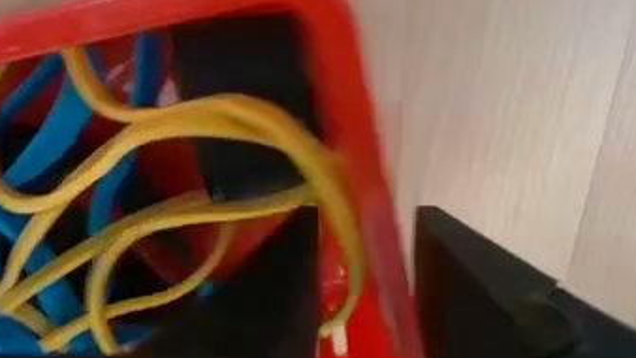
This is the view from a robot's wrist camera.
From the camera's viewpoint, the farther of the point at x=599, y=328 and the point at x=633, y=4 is the point at x=633, y=4.
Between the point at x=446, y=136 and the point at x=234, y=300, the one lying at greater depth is the point at x=446, y=136.
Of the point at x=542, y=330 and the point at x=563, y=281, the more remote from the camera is the point at x=563, y=281.
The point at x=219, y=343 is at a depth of 6 centimeters.
